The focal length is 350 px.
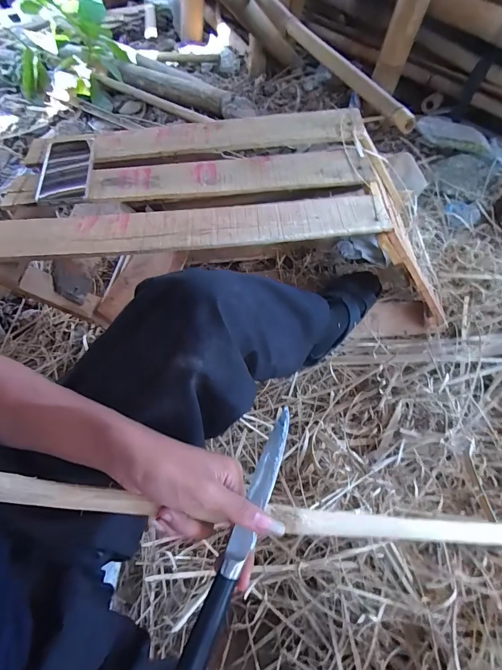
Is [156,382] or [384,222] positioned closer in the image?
[156,382]

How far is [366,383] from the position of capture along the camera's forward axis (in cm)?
72.9

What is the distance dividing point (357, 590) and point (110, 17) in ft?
6.483

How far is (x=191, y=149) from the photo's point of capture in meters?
0.607

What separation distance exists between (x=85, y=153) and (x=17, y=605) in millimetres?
617

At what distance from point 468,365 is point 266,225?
492 millimetres

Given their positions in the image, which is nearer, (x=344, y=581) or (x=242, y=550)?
(x=242, y=550)

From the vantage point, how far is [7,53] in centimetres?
123.0

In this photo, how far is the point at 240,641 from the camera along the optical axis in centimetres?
53.3

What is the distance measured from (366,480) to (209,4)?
1758 millimetres

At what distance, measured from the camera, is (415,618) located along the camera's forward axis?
48.3 cm

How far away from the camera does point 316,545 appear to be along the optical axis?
1.829 ft

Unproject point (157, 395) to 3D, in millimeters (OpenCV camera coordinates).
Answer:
(-82, 52, 313)

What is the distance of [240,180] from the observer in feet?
1.853

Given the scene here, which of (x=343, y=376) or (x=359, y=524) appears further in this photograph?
(x=343, y=376)

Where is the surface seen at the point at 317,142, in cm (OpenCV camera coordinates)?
(11.6, -33.4, 60.4)

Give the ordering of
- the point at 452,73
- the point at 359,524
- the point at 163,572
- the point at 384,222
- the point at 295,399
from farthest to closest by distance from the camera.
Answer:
1. the point at 452,73
2. the point at 295,399
3. the point at 163,572
4. the point at 384,222
5. the point at 359,524

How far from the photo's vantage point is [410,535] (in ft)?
1.073

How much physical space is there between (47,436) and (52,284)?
0.332 metres

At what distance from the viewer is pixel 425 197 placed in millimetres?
1025

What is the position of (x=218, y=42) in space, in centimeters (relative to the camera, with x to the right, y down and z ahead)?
(-13.2, -122.1, 144.8)

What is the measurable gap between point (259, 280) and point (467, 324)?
55.9 cm

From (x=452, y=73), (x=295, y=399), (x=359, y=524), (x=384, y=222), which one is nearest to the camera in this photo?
(x=359, y=524)
